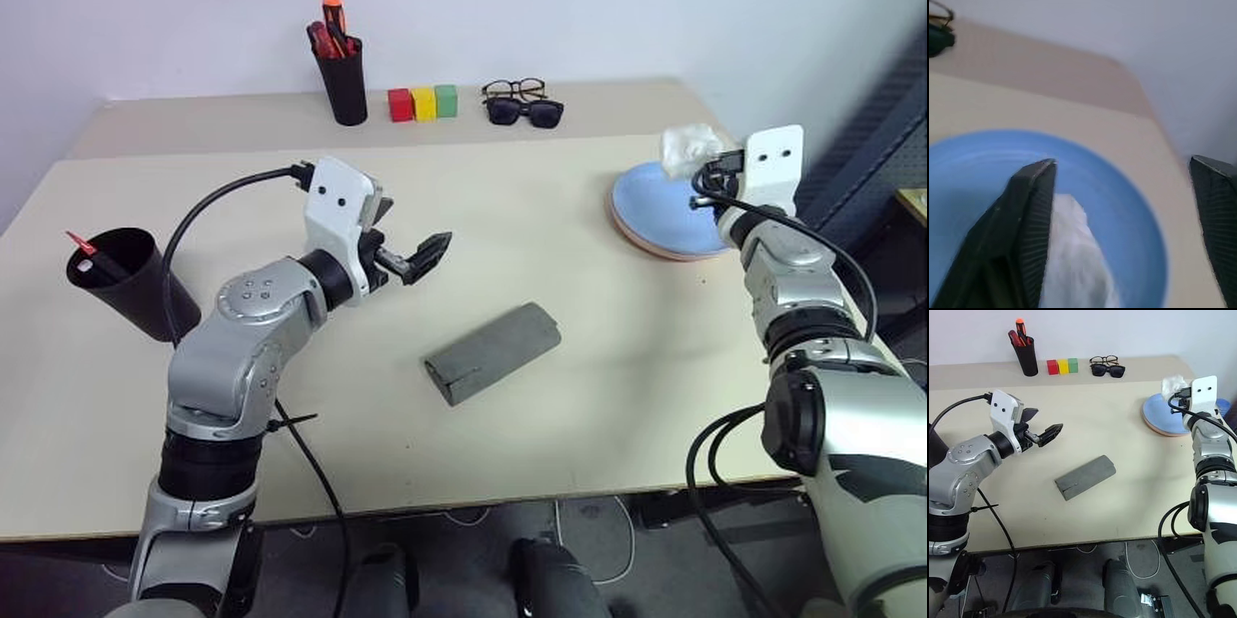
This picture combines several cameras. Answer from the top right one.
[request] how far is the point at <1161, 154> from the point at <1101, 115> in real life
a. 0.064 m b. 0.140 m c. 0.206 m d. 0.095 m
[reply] d
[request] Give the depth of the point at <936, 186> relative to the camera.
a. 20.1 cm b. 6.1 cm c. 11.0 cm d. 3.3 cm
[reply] a
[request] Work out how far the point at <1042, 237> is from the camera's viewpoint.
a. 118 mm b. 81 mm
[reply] b
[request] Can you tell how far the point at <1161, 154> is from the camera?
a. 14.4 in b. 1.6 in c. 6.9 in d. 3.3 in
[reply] a
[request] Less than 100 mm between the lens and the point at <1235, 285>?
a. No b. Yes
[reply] b
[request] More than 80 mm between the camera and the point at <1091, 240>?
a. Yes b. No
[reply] a
